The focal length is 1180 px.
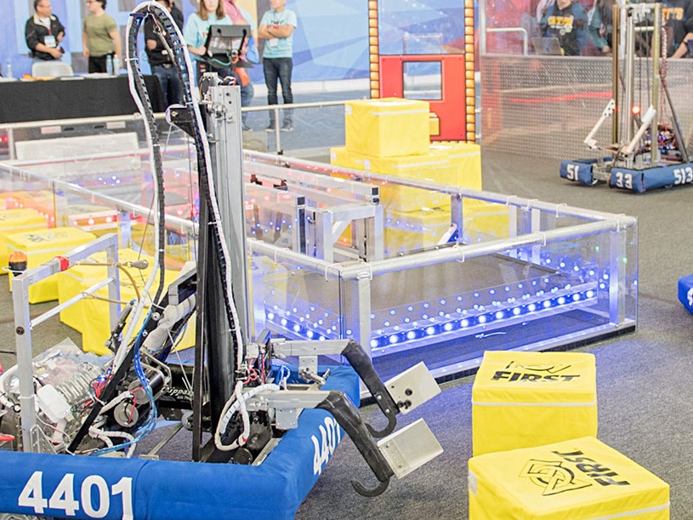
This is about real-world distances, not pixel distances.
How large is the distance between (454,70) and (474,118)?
1.94 feet

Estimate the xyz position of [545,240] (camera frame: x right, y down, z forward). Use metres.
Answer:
(1.00, -0.10, 5.88)

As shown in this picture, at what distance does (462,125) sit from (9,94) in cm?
503

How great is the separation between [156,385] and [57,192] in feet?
13.5

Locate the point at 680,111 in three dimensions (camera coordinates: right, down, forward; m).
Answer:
(3.32, -1.48, 11.47)

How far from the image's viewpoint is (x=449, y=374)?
5549 mm

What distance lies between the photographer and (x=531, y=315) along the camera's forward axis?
6057 millimetres

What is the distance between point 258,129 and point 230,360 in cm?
828

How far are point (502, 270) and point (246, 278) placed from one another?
2.03 metres

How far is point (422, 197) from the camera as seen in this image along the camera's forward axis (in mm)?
7433

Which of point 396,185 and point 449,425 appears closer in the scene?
point 449,425

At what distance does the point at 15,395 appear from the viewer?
421cm

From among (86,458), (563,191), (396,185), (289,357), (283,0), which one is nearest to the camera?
(86,458)

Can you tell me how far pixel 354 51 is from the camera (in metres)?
19.1

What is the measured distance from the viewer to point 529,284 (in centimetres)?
602

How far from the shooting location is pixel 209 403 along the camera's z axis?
13.8ft

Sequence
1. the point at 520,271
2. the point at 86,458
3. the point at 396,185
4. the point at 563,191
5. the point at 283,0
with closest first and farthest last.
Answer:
the point at 86,458 < the point at 520,271 < the point at 396,185 < the point at 563,191 < the point at 283,0

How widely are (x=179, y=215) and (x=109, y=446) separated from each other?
2532 millimetres

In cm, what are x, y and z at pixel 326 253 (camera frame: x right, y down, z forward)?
(-11, -4, 639)

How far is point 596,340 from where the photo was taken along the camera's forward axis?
597cm

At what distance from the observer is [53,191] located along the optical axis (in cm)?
825

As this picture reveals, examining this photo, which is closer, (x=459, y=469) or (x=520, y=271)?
(x=459, y=469)

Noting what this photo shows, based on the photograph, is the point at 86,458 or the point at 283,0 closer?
the point at 86,458
